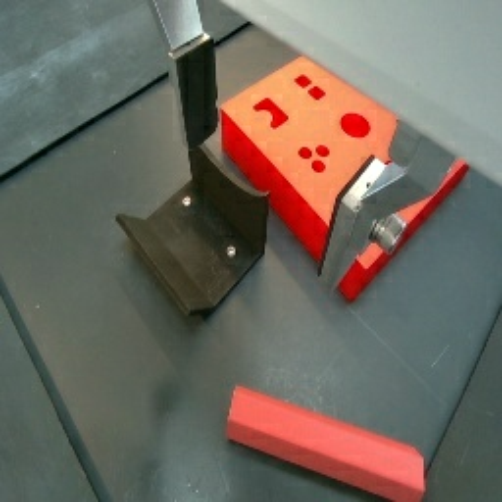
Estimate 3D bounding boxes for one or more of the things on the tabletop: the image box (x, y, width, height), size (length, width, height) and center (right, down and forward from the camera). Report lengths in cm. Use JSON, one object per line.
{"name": "black plastic holder", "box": [116, 147, 153, 167], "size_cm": [11.7, 10.6, 5.9], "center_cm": [-6.2, -1.7, 31.9]}

